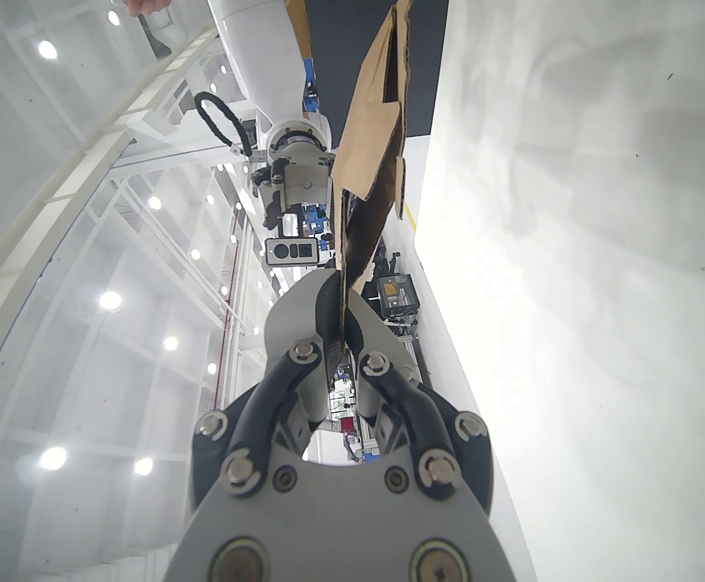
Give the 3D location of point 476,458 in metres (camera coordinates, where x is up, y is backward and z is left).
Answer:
(-0.042, -0.065, -0.034)

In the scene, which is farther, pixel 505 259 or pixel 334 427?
pixel 334 427

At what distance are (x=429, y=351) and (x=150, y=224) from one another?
5.68 meters

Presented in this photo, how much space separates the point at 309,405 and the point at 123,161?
262.94 inches

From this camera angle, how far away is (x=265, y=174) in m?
0.25

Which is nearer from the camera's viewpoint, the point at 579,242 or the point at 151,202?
the point at 579,242

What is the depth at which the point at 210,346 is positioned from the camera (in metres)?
5.92

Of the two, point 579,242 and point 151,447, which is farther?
point 151,447

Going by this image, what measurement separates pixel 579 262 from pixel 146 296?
6.05m

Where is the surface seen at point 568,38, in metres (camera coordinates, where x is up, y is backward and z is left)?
(0.230, -0.205, -0.202)

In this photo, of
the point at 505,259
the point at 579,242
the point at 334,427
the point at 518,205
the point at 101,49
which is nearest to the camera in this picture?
the point at 579,242

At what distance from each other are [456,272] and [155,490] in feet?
19.55

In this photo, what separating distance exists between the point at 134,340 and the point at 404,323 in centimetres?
460.5

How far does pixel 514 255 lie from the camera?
0.35 meters

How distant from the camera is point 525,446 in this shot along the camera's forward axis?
0.39 meters

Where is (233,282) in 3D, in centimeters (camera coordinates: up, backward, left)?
(30.1, -658.4, 277.0)

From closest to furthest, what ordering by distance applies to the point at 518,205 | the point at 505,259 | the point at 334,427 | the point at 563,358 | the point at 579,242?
the point at 579,242, the point at 563,358, the point at 518,205, the point at 505,259, the point at 334,427

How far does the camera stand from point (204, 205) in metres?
6.33

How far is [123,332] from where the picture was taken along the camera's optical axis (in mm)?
4331

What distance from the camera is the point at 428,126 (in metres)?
1.00

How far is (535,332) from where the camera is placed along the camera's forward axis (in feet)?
1.10

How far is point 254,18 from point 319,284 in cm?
32.6

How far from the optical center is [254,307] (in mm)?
6805
